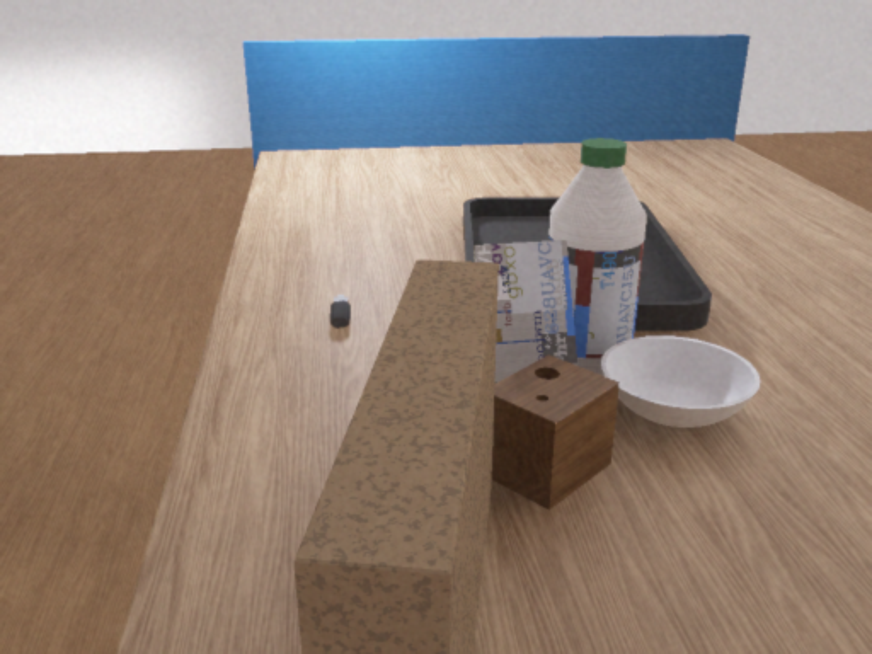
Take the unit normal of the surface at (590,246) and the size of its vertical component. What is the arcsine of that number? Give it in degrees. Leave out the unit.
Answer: 0
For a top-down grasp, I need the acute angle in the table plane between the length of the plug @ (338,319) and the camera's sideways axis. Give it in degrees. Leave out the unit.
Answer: 86
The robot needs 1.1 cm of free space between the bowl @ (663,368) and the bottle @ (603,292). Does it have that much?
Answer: no
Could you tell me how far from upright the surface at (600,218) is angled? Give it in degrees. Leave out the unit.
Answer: 32
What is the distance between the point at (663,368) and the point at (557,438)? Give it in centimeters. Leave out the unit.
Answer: 17.4
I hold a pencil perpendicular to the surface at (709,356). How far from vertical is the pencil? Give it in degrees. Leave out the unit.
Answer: 62
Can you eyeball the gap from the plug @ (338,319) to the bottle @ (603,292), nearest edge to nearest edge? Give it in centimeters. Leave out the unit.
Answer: 15.6
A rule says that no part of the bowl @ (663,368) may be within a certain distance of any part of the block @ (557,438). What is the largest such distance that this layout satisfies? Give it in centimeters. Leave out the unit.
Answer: 3.4
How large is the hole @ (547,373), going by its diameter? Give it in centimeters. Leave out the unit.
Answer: 1.5
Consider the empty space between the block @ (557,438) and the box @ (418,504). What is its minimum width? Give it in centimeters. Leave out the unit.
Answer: 0.5
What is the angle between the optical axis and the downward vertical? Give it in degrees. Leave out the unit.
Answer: 65
